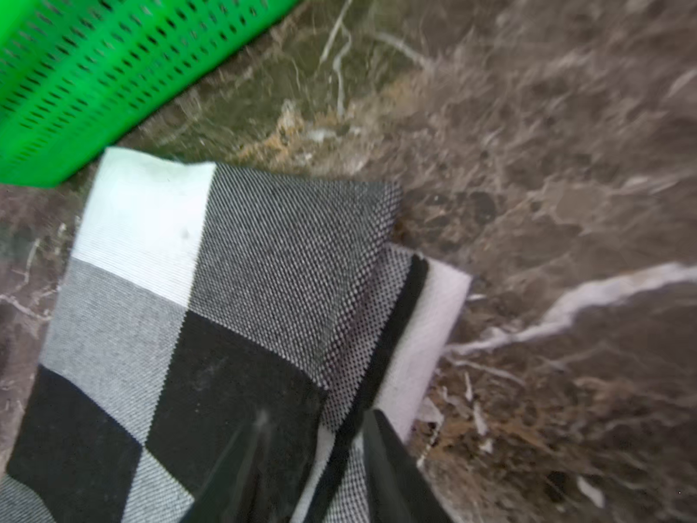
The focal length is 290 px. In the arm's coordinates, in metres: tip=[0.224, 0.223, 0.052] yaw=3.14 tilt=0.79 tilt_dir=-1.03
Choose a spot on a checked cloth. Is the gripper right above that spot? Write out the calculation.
Checked cloth: pixel (241, 300)
Going straight down, the gripper lands at: (337, 412)
Error right in the image ≈ -0.046 m
Error up in the image ≈ 0.042 m
Image right, in the arm's axes = (cos(yaw), sin(yaw)) = (cos(3.14), sin(3.14)) = (-1.000, 0.002)
Image up, in the arm's axes = (-sin(yaw), cos(yaw)) = (-0.002, -1.000)
Move = error right · image right + error up · image up = -0.046 · (-1.000, 0.002) + 0.042 · (-0.002, -1.000) = (0.046, -0.042) m
Goal = tip + move = (0.224, 0.223) + (0.046, -0.042) = (0.270, 0.181) m
Distance to move = √(0.046² + (-0.042)²) = 0.062 m
Lined up (within 0.02 m)? 0.062 ≥ 0.02, so no
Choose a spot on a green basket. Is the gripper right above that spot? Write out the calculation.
Green basket: pixel (49, 75)
Going straight down, the gripper lands at: (337, 412)
Error right in the image ≈ -0.143 m
Error up in the image ≈ 0.156 m
Image right, in the arm's axes = (cos(yaw), sin(yaw)) = (cos(3.14), sin(3.14)) = (-1.000, 0.002)
Image up, in the arm's axes = (-sin(yaw), cos(yaw)) = (-0.002, -1.000)
Move = error right · image right + error up · image up = -0.143 · (-1.000, 0.002) + 0.156 · (-0.002, -1.000) = (0.143, -0.156) m
Goal = tip + move = (0.224, 0.223) + (0.143, -0.156) = (0.367, 0.067) m
Distance to move = √(0.143² + (-0.156)²) = 0.212 m
Lined up (within 0.02 m)? 0.212 ≥ 0.02, so no
